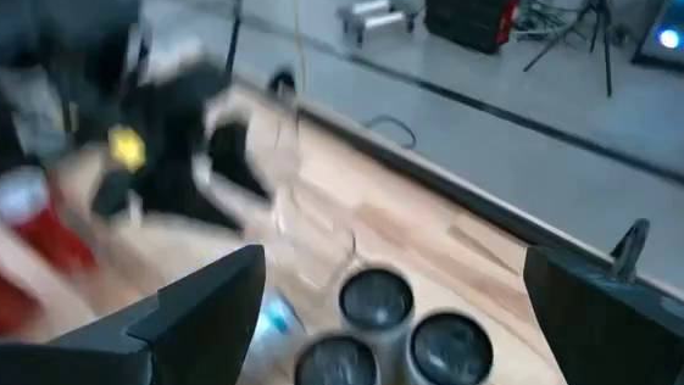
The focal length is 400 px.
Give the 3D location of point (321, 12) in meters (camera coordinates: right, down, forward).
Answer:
(-0.153, -1.357, 3.000)

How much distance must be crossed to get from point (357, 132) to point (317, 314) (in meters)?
0.303

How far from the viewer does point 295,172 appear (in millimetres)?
602

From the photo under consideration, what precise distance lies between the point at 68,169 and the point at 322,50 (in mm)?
2172

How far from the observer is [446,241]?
0.494 m

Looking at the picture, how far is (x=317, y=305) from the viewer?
1.477 ft

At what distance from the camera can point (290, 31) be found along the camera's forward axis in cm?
281.9

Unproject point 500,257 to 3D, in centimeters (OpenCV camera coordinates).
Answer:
(19.3, 7.9, 47.2)

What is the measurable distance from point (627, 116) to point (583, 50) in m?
0.636

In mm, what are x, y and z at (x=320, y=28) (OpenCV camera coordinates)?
(-152, -1165, 2826)

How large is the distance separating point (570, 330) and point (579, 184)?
181.2 cm

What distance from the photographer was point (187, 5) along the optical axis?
321.4 centimetres

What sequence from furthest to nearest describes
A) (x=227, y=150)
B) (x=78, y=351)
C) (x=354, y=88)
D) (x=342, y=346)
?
(x=354, y=88) > (x=227, y=150) > (x=342, y=346) > (x=78, y=351)

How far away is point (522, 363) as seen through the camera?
386 millimetres

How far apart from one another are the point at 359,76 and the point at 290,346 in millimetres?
2125

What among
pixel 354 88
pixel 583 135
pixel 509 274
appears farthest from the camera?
pixel 354 88

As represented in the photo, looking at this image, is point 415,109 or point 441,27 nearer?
point 415,109

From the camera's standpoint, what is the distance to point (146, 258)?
514mm

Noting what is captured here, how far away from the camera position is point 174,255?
51.4 cm

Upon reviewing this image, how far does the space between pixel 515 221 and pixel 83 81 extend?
475mm

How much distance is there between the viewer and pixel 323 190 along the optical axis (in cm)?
57.1

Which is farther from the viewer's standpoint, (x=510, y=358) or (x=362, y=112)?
(x=362, y=112)

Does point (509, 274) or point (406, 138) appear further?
point (406, 138)
